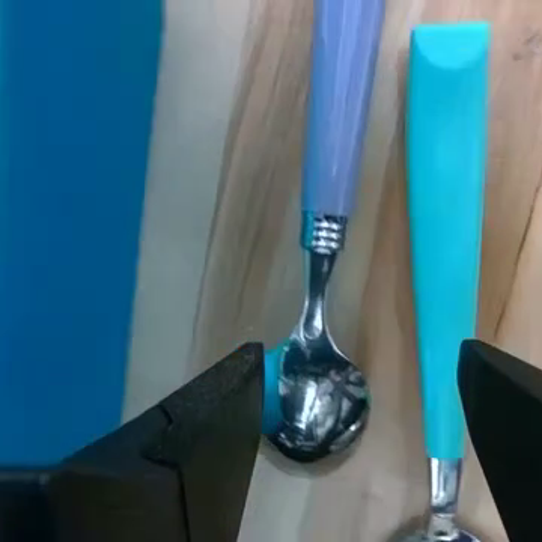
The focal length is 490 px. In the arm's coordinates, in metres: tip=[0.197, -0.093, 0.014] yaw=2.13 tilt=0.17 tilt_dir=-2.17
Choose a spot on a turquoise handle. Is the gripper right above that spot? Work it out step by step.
Turquoise handle: at (449, 45)
Going straight down, the gripper lands at: (360, 323)
Gap right in the image ≈ 0.020 m
Gap up in the image ≈ 0.069 m
Image right, in the arm's axes = (cos(yaw), sin(yaw)) = (cos(2.13), sin(2.13)) = (-0.531, 0.848)
Image up, in the arm's axes = (-sin(yaw), cos(yaw)) = (-0.848, -0.531)
Move = gap right × image right + gap up × image up = 0.020 × (-0.531, 0.848) + 0.069 × (-0.848, -0.531) = (-0.069, -0.020) m
Target = tip + move = (0.197, -0.093) + (-0.069, -0.020) = (0.128, -0.113) m
Length of the move = √((-0.069)² + (-0.020)²) = 0.072 m
Lined up (within 0.02 m)? 0.072 ≥ 0.02, so no
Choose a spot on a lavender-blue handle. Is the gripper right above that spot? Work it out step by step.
Lavender-blue handle: at (348, 23)
Going straight down, the gripper lands at: (360, 323)
Gap right in the image ≈ -0.004 m
Gap up in the image ≈ 0.075 m
Image right, in the arm's axes = (cos(yaw), sin(yaw)) = (cos(2.13), sin(2.13)) = (-0.531, 0.848)
Image up, in the arm's axes = (-sin(yaw), cos(yaw)) = (-0.848, -0.531)
Move = gap right × image right + gap up × image up = -0.004 × (-0.531, 0.848) + 0.075 × (-0.848, -0.531) = (-0.061, -0.043) m
Target = tip + move = (0.197, -0.093) + (-0.061, -0.043) = (0.136, -0.136) m
Length of the move = √((-0.061)² + (-0.043)²) = 0.075 m
Lined up (within 0.02 m)? 0.075 ≥ 0.02, so no
